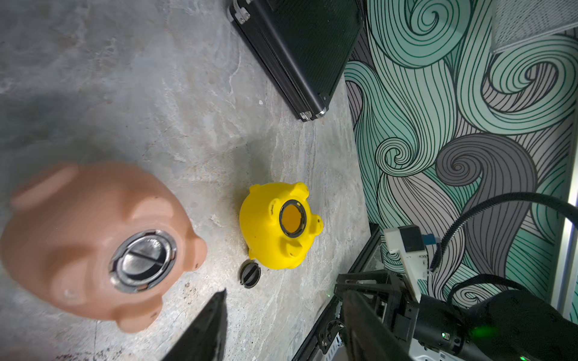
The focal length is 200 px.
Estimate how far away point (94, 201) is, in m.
0.13
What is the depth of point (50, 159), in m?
0.18
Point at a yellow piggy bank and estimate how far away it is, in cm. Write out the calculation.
Position in the image: (280, 226)
Edge pixels: (240, 227), (323, 223)
Apparent size = √((323 − 240)² + (227 − 223)²) = 83 px
Actual size ≈ 11.6 cm
Depth = focal length × actual size ÷ apparent size = 200 × 11.6 ÷ 83 = 28.0 cm
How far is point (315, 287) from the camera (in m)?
0.46
